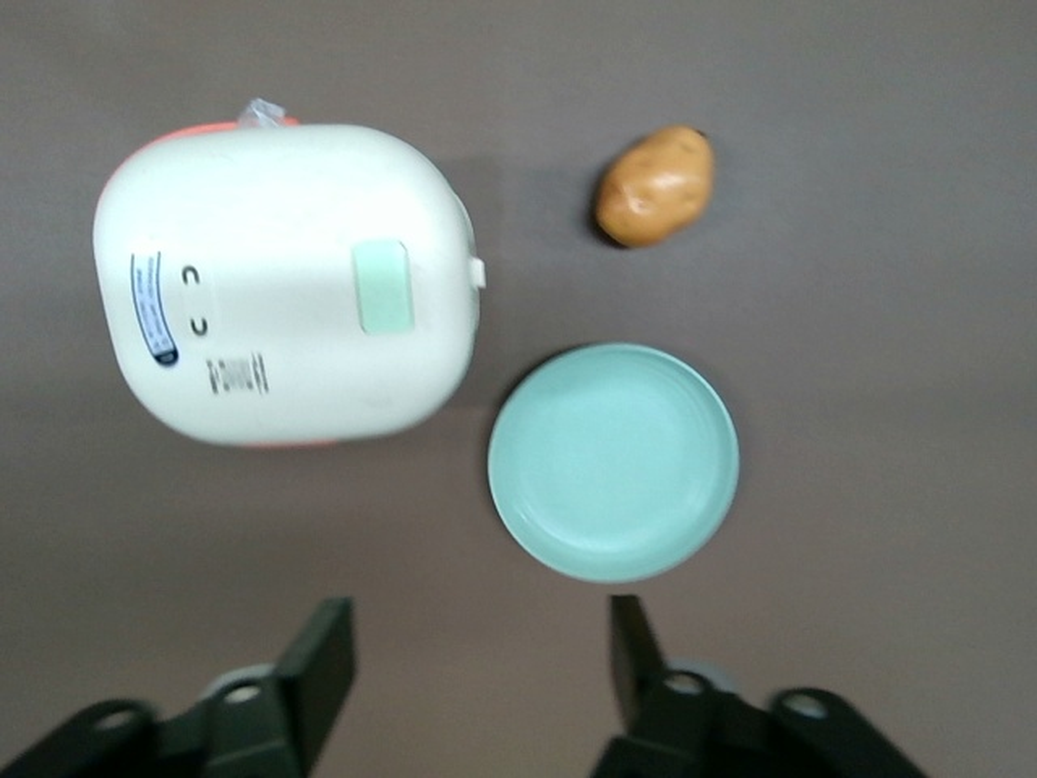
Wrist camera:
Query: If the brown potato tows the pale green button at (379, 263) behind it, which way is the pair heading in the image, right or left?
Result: Right.
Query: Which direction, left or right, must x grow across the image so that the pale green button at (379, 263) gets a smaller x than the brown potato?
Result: Right.
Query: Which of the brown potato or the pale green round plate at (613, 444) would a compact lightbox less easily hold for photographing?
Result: The pale green round plate.
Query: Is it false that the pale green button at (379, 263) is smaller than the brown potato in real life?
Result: No.
